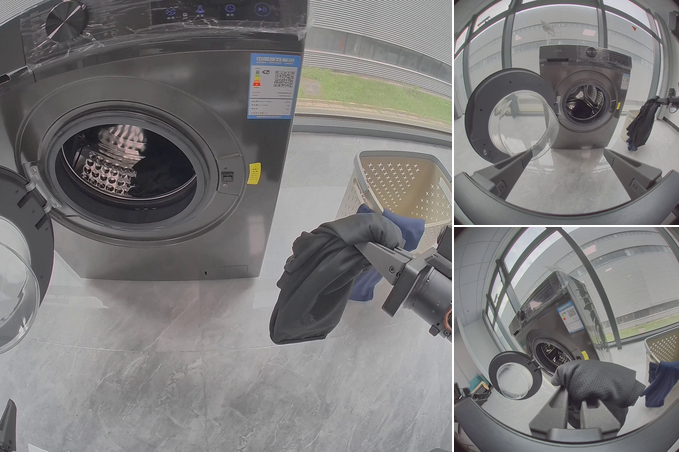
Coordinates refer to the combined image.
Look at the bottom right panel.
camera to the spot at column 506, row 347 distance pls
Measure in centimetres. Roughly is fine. 293 centimetres
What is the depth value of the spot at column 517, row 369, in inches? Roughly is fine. 19 inches
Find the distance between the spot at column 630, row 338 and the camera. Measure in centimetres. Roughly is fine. 81 centimetres
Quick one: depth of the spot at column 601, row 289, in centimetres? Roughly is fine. 64 centimetres
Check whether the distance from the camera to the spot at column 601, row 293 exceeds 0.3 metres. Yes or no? Yes
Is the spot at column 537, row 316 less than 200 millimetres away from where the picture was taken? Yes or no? No
